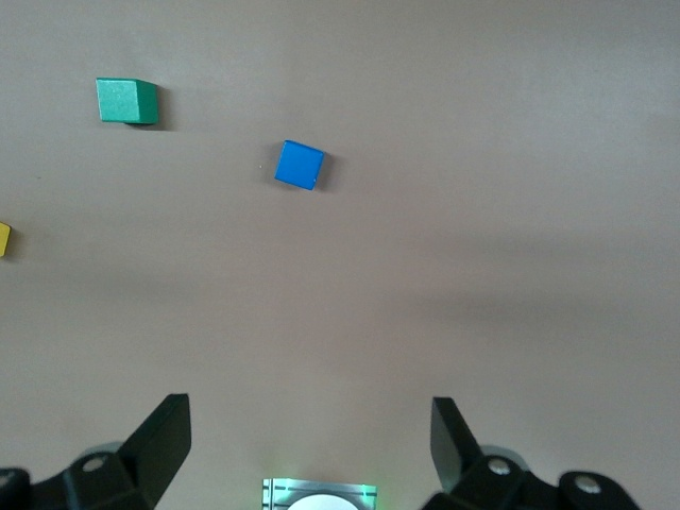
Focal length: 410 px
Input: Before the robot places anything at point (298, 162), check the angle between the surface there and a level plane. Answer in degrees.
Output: roughly 2°
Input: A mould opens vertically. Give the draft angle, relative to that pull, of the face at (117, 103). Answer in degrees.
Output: roughly 88°
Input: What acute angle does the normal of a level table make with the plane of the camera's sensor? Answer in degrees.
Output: roughly 74°
